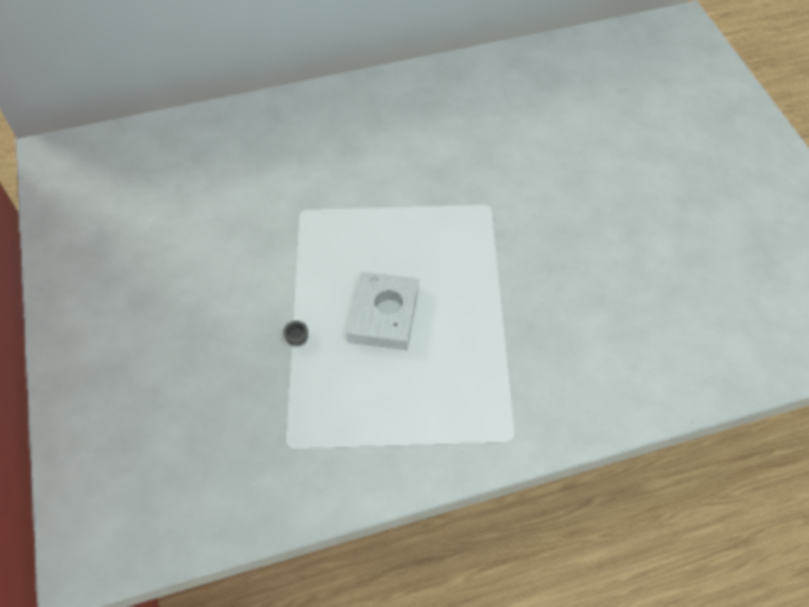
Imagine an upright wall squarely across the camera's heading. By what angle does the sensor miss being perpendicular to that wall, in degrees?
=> About 34°.
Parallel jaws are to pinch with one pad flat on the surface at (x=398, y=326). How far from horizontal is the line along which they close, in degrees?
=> About 90°.
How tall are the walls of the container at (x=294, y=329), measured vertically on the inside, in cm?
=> About 1.2 centimeters.
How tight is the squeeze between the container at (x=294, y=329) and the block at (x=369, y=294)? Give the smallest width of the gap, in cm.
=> About 5.0 centimeters.
